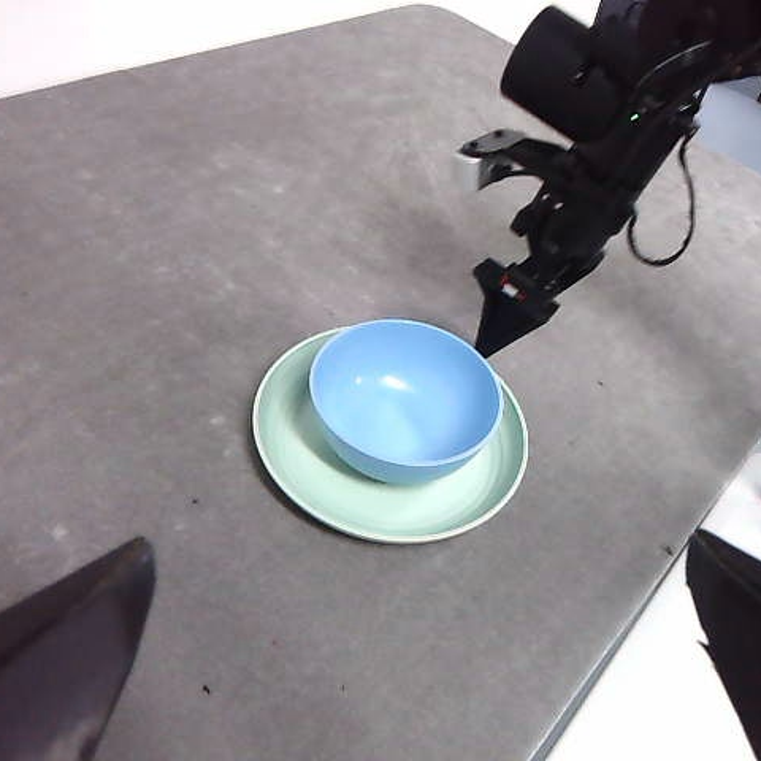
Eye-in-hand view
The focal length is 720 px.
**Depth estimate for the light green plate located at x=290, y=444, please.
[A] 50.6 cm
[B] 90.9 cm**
A

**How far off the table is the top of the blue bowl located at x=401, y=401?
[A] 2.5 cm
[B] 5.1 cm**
B

